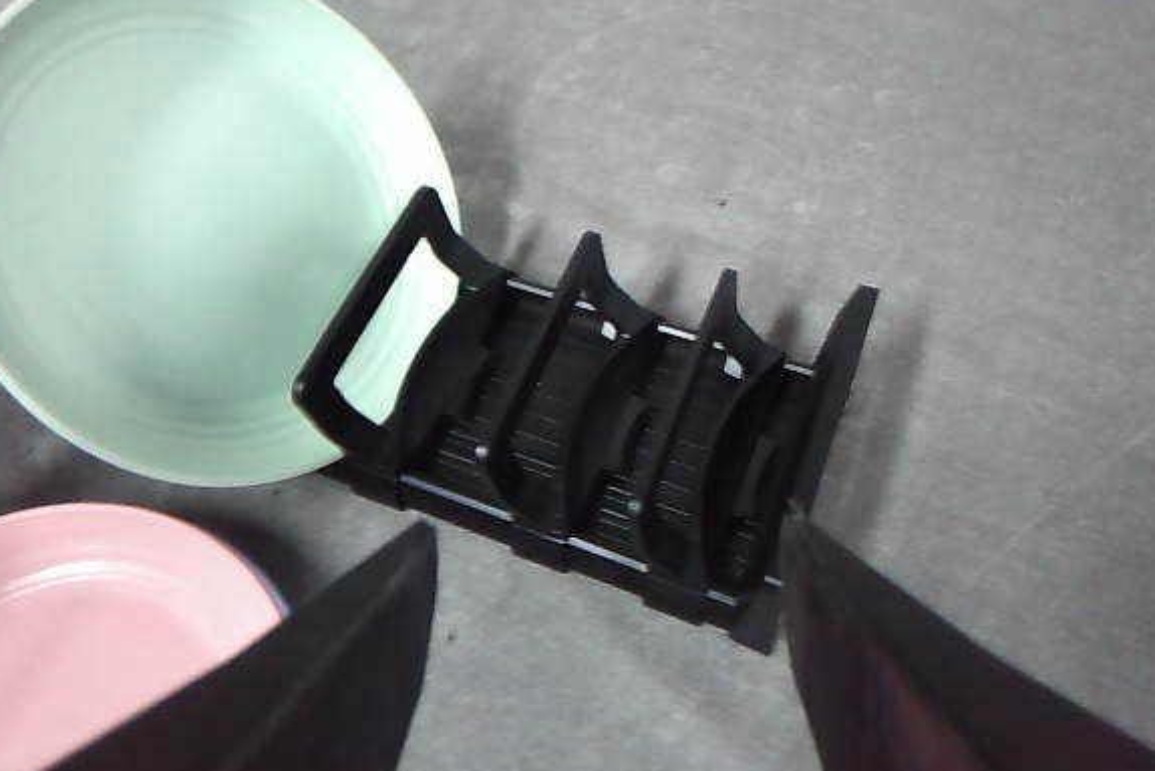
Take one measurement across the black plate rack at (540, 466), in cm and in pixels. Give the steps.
Physical size ≈ 18.3 cm
Edge pixels: (332, 322), (821, 470)
Apparent size = √((821 − 332)² + (470 − 322)²) = 511 px
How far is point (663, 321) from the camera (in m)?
0.39
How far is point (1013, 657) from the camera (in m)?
0.33
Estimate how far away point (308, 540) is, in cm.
37.7
